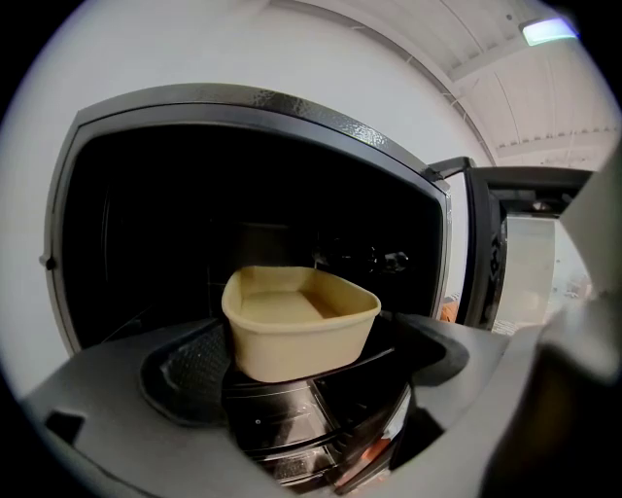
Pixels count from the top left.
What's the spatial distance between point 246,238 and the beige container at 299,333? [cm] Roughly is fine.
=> About 34 centimeters
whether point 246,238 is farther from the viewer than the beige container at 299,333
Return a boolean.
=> True
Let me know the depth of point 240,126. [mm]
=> About 60 millimeters
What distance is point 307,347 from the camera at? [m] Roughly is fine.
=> About 0.08 meters
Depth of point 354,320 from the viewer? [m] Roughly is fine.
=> About 0.09 meters
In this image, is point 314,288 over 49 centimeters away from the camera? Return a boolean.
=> False
